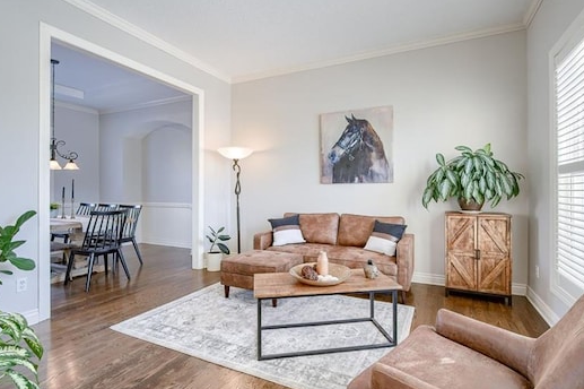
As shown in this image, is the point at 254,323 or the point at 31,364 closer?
the point at 31,364

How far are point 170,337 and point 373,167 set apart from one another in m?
3.04

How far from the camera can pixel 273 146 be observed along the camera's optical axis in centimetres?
491

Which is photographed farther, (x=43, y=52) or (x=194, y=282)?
(x=194, y=282)

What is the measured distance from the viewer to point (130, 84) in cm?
554

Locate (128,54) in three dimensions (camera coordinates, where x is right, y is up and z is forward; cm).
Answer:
(-190, 163, 373)

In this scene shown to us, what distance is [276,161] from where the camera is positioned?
4.89m

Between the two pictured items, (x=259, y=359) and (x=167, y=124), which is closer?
(x=259, y=359)

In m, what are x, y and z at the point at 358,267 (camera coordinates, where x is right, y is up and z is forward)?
(0.73, -0.79, 3.28)

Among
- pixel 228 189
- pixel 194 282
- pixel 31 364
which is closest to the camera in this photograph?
pixel 31 364

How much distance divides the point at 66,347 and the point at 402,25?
4.42 m

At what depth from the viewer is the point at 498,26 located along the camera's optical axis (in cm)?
340

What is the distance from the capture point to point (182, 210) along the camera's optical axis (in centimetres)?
678

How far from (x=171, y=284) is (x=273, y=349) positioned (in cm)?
219

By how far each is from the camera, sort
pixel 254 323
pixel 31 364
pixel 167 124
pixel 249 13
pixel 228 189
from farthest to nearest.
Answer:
pixel 167 124 > pixel 228 189 > pixel 249 13 > pixel 254 323 > pixel 31 364

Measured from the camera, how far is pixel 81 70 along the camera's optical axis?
5056 millimetres

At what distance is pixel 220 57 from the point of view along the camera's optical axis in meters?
4.50

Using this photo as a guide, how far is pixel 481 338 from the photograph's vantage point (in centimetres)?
136

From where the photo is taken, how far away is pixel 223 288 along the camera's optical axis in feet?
12.2

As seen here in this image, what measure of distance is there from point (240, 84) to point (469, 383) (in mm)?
5106

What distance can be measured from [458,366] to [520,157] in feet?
10.1

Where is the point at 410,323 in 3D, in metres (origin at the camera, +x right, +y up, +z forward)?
(1.05, -1.15, 2.63)

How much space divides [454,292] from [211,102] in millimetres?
4323
